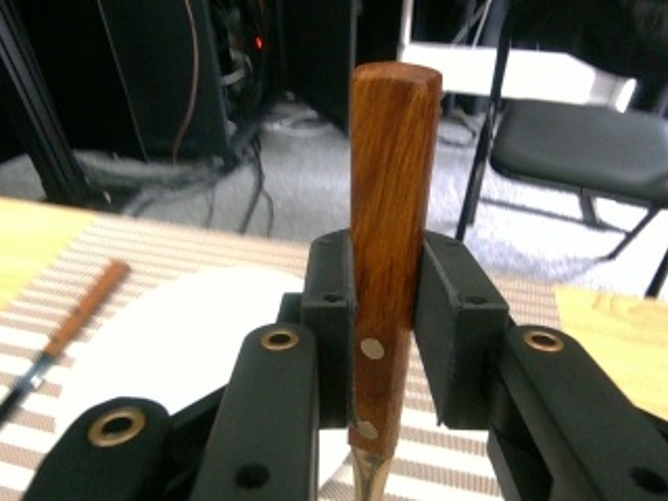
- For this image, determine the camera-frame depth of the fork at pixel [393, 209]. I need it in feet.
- 0.3 feet
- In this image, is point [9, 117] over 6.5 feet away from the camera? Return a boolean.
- false
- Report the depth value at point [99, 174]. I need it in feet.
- 5.4 feet
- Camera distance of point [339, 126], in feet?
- 5.6 feet
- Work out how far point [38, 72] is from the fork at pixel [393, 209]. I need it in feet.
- 4.9 feet
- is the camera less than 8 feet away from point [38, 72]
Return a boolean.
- true
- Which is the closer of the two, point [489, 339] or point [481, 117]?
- point [489, 339]
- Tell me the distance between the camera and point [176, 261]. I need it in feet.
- 1.4 feet
